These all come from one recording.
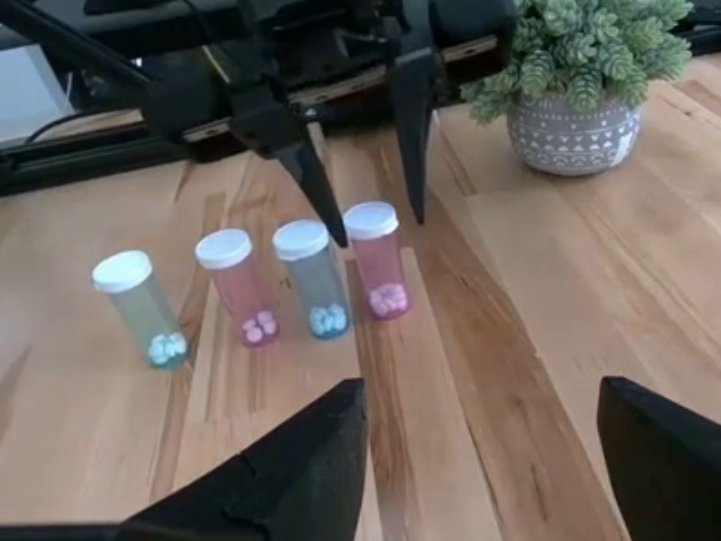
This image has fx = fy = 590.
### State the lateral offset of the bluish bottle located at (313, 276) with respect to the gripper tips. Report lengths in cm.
7.3 left

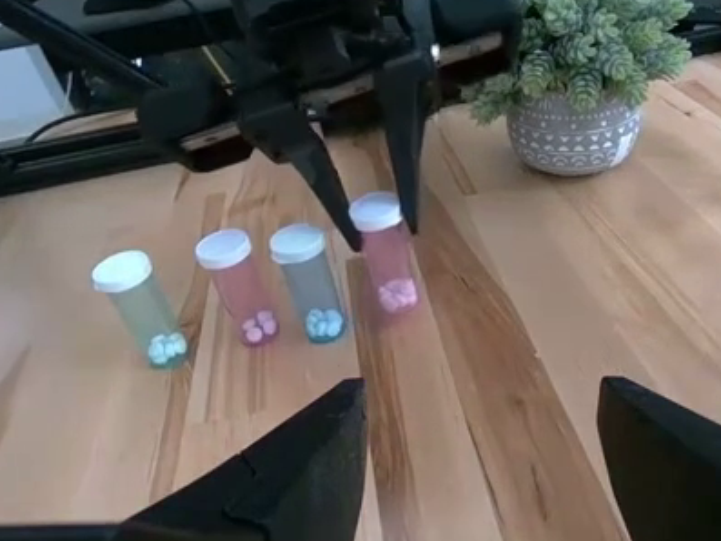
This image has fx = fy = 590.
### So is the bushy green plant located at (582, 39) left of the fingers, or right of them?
right

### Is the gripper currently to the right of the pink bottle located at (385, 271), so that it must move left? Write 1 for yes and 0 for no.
1

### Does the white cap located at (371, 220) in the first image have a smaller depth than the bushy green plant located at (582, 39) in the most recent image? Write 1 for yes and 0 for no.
1

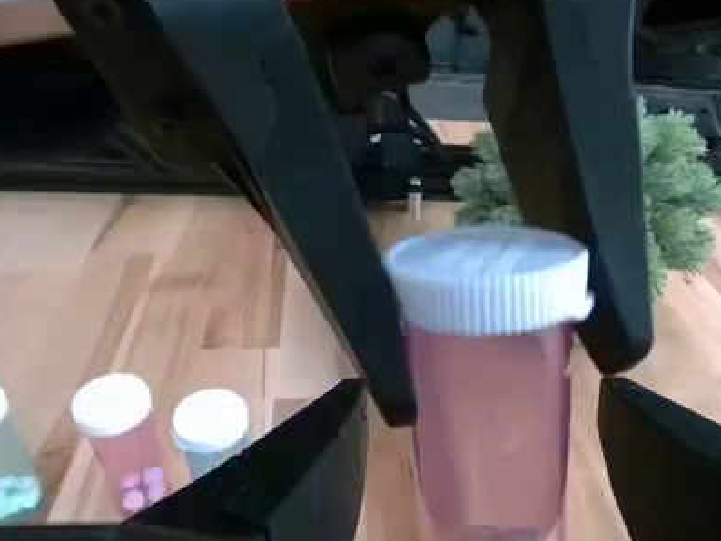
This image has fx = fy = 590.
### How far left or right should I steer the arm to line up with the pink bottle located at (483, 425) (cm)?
0.4 left

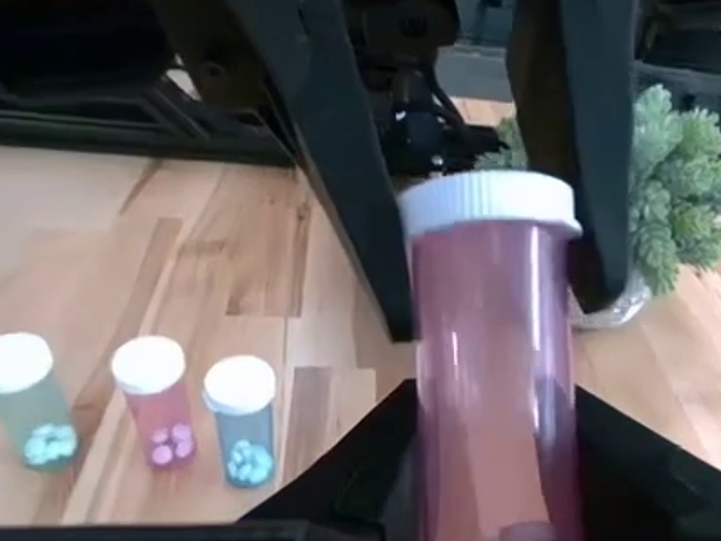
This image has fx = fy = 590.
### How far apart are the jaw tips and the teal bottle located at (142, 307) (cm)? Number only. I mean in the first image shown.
24.5

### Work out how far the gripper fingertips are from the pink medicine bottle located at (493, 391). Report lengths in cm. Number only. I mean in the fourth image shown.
2.6

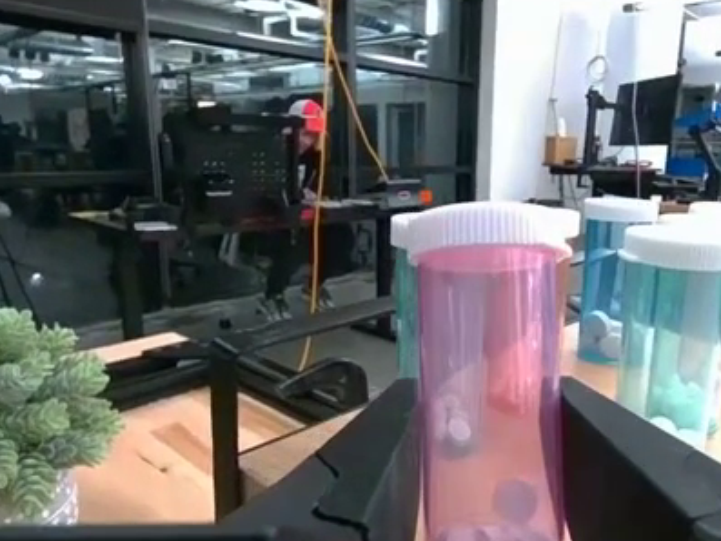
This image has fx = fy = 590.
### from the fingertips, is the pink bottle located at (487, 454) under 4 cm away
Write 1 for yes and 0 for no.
1

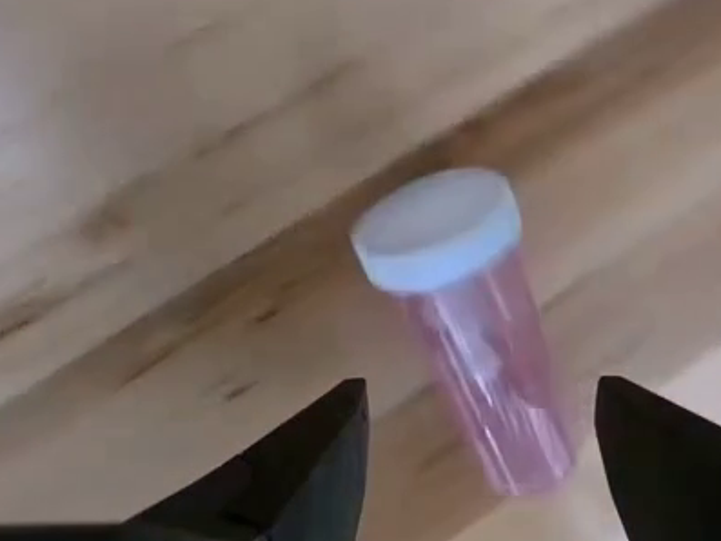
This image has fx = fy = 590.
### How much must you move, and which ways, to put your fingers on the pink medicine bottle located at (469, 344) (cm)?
0.4 left, 0.7 up and 1.0 forward

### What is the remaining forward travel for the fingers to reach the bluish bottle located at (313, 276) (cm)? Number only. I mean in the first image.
18.5

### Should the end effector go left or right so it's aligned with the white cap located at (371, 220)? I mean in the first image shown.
left

